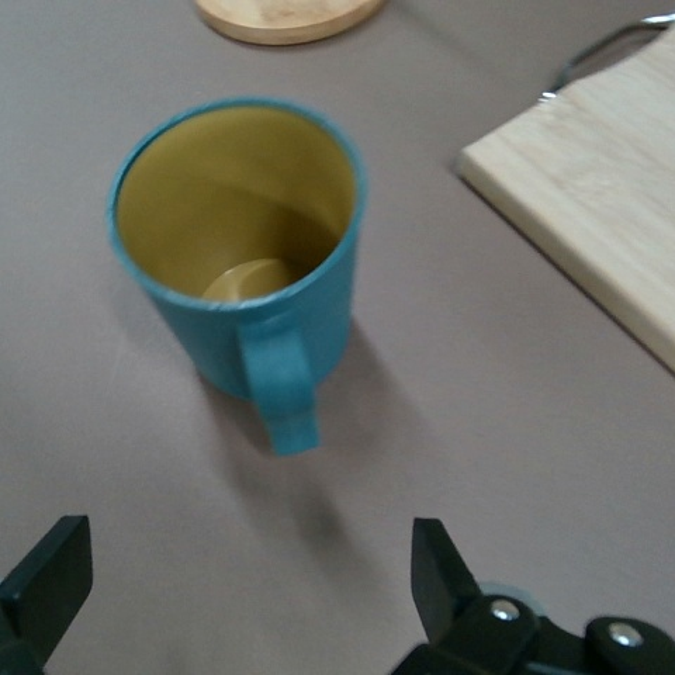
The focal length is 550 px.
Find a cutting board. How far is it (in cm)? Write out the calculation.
Pixel: (260, 21)
Edges: (207, 22), (357, 22)
Apparent size = 357 - 207 = 150 px
True size ≈ 9.7 cm
Distance from the camera = focal length · true size / apparent size = 550 · 9.7 / 150 = 35.6 cm
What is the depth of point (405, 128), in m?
0.305
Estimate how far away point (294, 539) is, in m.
0.217
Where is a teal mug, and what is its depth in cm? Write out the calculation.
Pixel: (235, 210)
Edges: (214, 384), (249, 98)
Apparent size = √((249 - 214)² + (384 - 98)²) = 288 px
True size ≈ 11.1 cm
Distance from the camera = focal length · true size / apparent size = 550 · 11.1 / 288 = 21.2 cm
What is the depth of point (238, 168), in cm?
21.2
